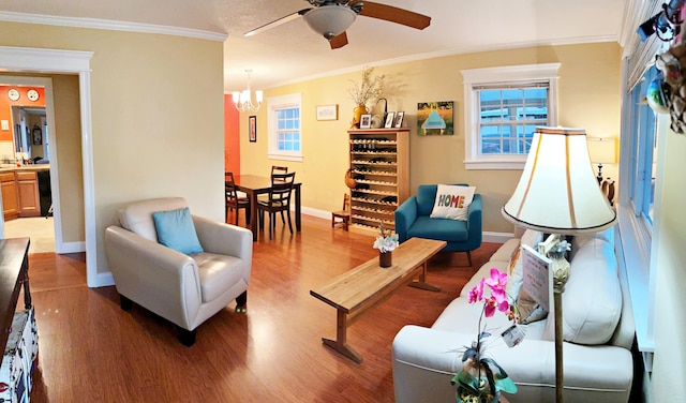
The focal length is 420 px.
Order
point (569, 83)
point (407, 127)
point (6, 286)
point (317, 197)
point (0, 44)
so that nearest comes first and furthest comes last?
1. point (6, 286)
2. point (0, 44)
3. point (569, 83)
4. point (407, 127)
5. point (317, 197)

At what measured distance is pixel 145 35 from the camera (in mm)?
3896

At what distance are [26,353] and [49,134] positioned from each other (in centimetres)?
363

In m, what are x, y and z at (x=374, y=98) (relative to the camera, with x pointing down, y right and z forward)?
(-1.50, 0.46, 6.12)

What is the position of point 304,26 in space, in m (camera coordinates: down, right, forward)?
(-1.66, -0.36, 3.99)

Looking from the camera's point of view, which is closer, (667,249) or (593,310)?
(667,249)

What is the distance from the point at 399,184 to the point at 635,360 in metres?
4.05

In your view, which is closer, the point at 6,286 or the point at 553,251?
the point at 553,251

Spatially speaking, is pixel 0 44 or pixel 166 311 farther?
pixel 0 44

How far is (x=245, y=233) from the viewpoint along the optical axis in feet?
11.1

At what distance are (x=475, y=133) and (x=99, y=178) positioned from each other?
423cm

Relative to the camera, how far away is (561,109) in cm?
479

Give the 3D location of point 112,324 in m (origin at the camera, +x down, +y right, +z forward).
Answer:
(0.91, -1.72, 3.13)

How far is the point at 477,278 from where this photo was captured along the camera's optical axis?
296 cm

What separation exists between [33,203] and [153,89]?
4.77 m

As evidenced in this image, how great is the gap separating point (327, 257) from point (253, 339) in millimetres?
2045

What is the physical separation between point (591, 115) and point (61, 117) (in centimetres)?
607

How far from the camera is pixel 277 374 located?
248 centimetres

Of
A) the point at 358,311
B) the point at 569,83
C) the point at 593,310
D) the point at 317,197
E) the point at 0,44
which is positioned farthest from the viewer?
the point at 317,197

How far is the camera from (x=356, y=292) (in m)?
2.69

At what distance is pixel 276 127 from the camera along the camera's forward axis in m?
8.36

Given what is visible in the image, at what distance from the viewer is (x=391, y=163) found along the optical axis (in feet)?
19.0

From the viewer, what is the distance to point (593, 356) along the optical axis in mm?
1483
